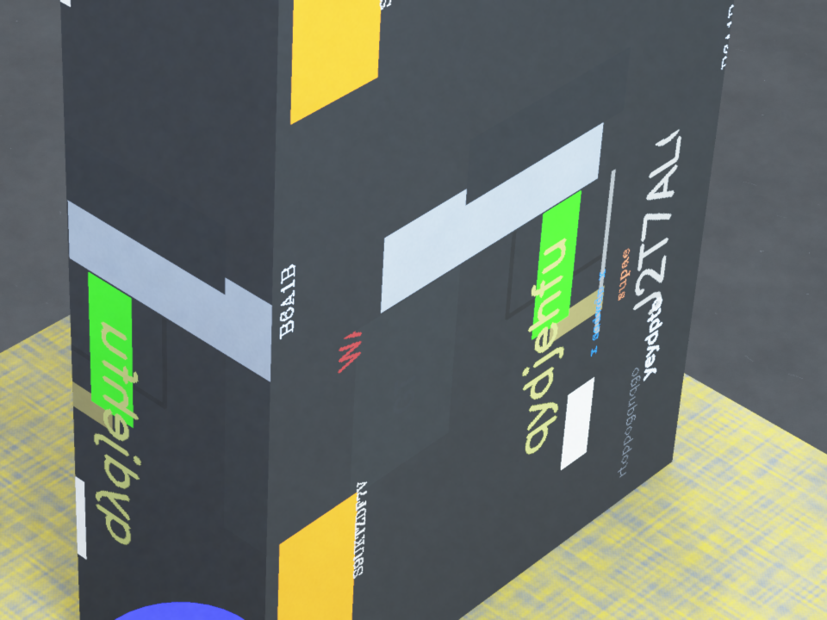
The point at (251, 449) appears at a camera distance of 57.6 centimetres.
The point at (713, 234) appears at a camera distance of 228.8 centimetres.
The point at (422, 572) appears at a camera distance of 64.3 centimetres.
